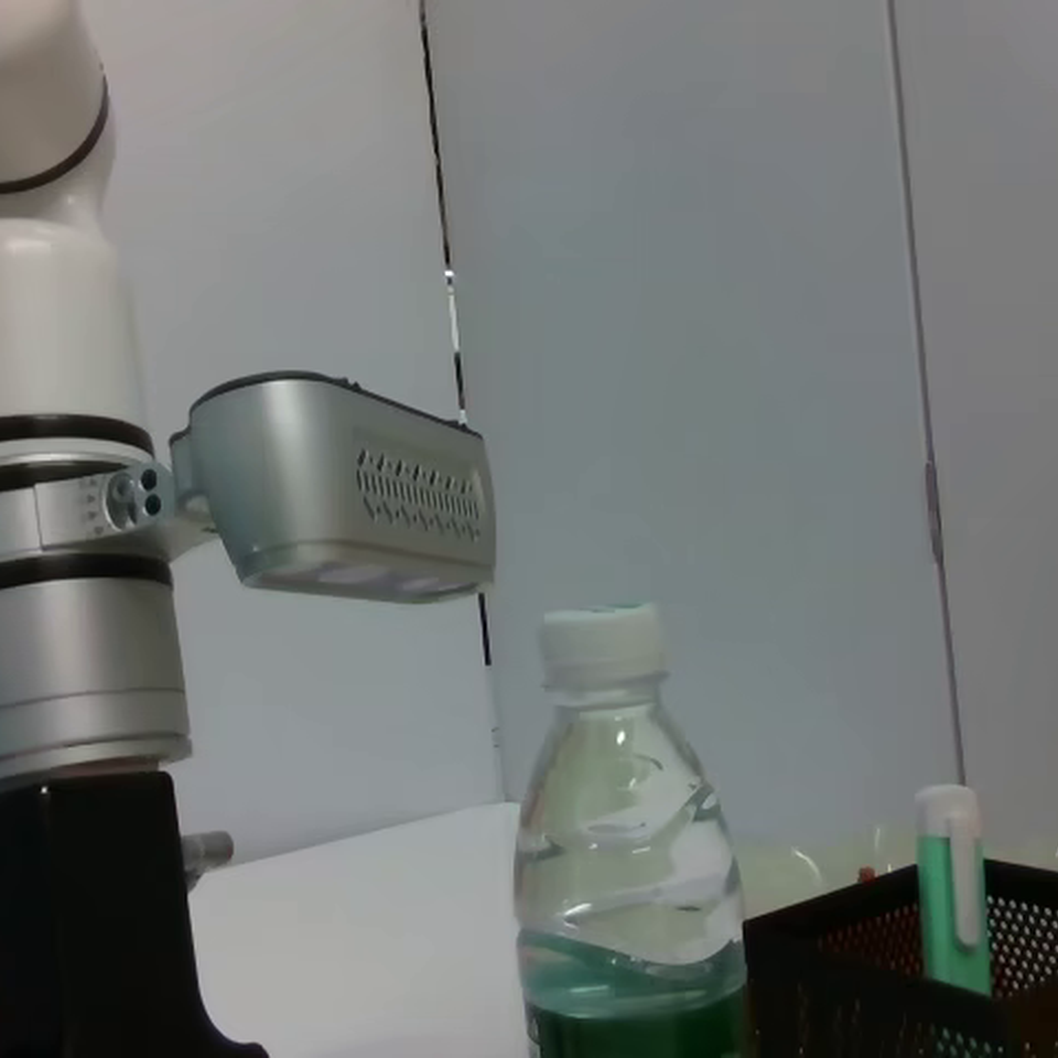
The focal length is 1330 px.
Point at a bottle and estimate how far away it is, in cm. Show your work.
Position in the image: (611, 880)
Edge pixels: (517, 841), (726, 830)
Size in the image = √((726 − 517)² + (841 − 830)²) = 209 px
True size ≈ 5.4 cm
Depth = focal length × true size / size in the image = 1330 × 5.4 / 209 = 34.4 cm
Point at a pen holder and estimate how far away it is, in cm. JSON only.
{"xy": [997, 970], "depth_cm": 32.6}
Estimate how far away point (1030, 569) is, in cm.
60.3
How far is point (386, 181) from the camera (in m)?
0.941
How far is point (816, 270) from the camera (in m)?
0.685
